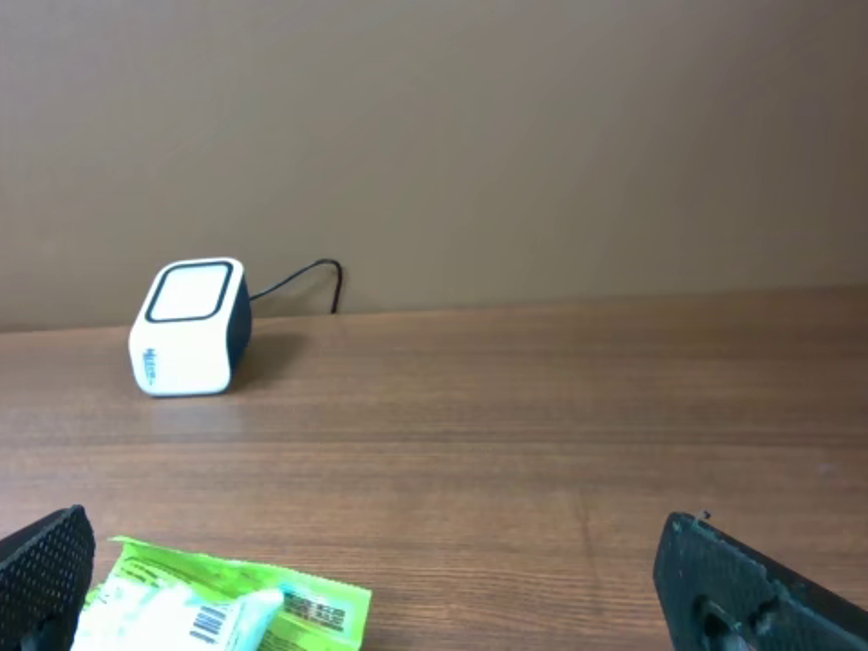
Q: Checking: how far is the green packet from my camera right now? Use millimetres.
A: 265 mm
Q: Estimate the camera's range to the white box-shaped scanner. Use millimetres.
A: 504 mm
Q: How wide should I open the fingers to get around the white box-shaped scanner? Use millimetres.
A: 104 mm
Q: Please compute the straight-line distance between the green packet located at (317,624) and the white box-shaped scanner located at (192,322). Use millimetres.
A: 305 mm
